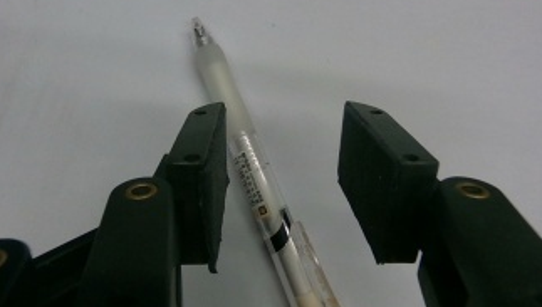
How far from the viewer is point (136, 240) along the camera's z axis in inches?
2.36

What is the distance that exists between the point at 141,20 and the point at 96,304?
13.4 cm

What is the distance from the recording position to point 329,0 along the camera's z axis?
17.1cm

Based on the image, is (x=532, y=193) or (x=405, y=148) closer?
(x=405, y=148)

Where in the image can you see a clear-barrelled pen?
(227, 81)

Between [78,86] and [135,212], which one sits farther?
[78,86]

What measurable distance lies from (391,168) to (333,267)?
0.222 ft

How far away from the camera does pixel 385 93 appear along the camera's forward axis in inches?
6.30

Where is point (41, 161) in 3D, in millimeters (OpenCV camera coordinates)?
(-84, 3, 129)

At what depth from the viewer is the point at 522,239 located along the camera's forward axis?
2.48 inches

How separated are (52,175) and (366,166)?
0.109 meters

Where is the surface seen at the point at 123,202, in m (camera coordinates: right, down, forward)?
(-0.029, 0.009, 0.070)

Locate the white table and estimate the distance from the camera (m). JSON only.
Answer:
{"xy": [448, 24], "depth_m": 0.177}

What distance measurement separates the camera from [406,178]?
0.250 feet

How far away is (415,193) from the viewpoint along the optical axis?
0.253ft

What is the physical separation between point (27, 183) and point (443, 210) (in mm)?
132

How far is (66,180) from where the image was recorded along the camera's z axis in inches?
5.04

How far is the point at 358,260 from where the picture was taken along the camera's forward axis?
5.34 inches

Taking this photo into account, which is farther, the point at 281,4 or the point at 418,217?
the point at 281,4
